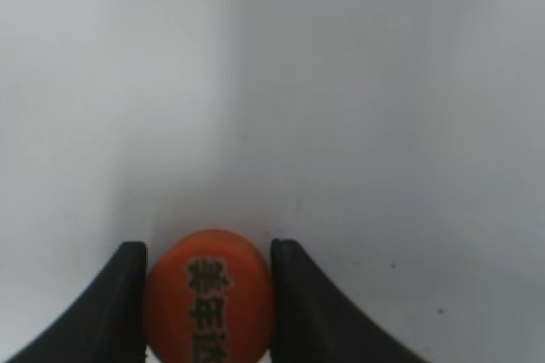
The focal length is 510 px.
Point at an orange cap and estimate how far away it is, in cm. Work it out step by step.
Position in the image: (209, 291)
Edges: (144, 305), (274, 305)
Size in pixels = 274 − 144 = 130 px
Actual size ≈ 2.4 cm
Distance = focal length × actual size / size in pixels = 510 × 2.4 / 130 = 9.4 cm
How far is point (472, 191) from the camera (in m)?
0.105
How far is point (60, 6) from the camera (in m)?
0.109
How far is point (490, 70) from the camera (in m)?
0.102
